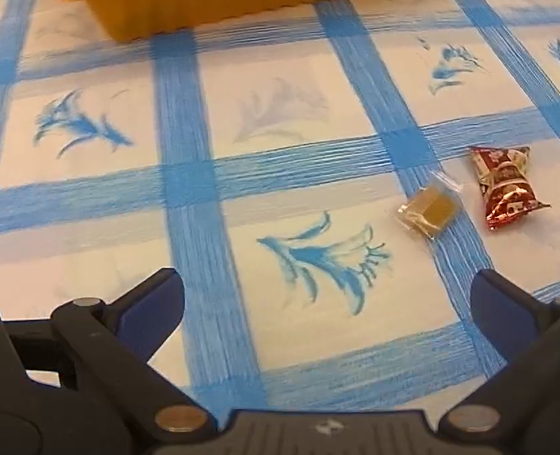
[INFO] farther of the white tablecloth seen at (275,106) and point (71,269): the white tablecloth seen at (275,106)
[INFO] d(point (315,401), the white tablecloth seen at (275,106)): 0.160 m
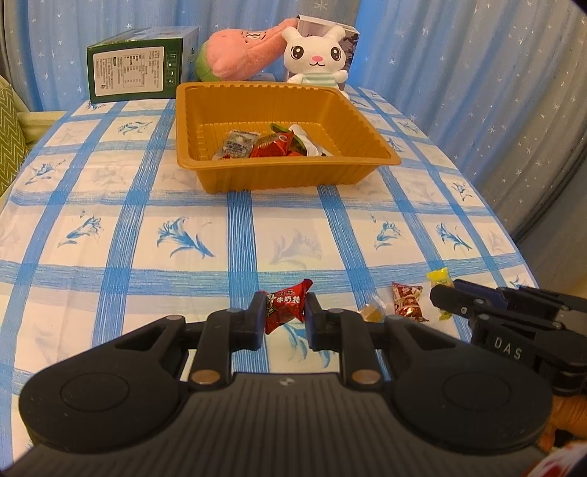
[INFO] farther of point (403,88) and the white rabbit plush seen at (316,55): point (403,88)
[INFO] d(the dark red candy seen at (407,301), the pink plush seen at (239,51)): 0.533 m
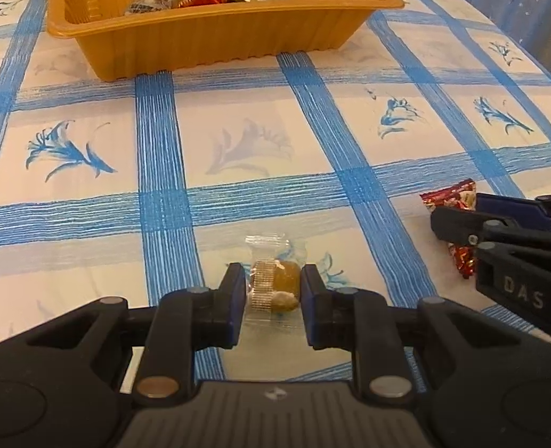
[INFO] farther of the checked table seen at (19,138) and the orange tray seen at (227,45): the orange tray
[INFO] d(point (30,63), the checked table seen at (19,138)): 0.089 m
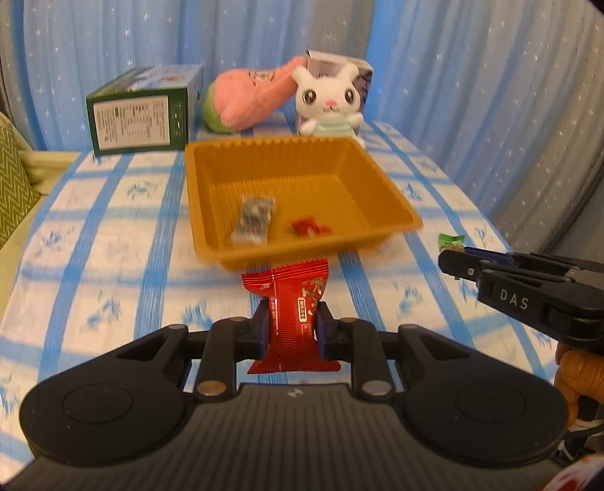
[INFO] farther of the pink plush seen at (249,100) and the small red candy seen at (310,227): the pink plush
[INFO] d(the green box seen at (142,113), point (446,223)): 0.570 m
